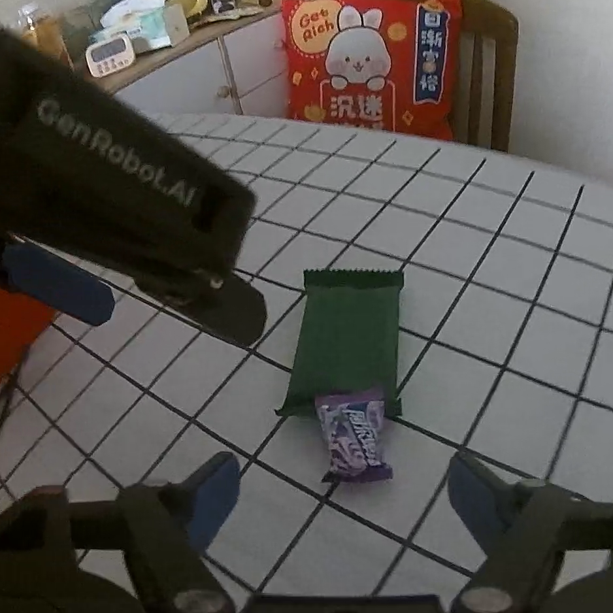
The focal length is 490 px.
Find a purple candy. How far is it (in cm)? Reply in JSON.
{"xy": [354, 442], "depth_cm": 19.1}
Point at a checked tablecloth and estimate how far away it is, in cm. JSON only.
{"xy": [585, 328], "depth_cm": 22.6}
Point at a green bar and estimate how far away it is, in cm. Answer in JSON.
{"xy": [347, 342], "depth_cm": 22.7}
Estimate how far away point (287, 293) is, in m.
0.269
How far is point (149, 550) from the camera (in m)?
0.066
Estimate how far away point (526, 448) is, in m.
0.191
